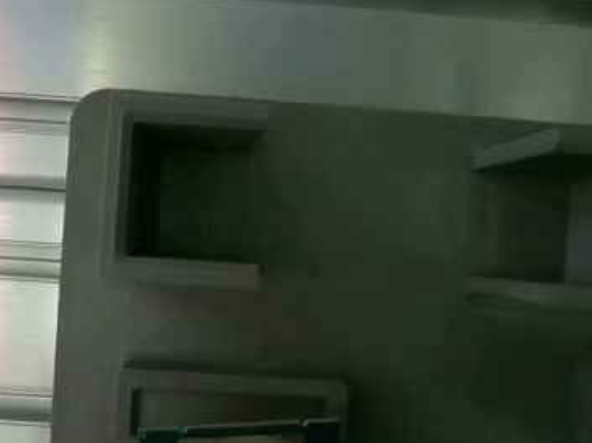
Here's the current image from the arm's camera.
What's the z-distance of the pockets seen at <188, 196> from the camera?
(a) 17.3 cm
(b) 37.5 cm
a
Could you estimate how far the surface at <533, 411> is from the camera?
(a) 11.4 cm
(b) 6.8 cm
(c) 18.9 cm
c
The surface at <289, 337>: less than 27 cm from camera?
(a) No
(b) Yes
b
distance from the pockets seen at <188, 196> to the surface at <289, 337>?
(a) 2.2 cm
(b) 4.6 cm
(c) 0.5 cm
(d) 1.1 cm
b
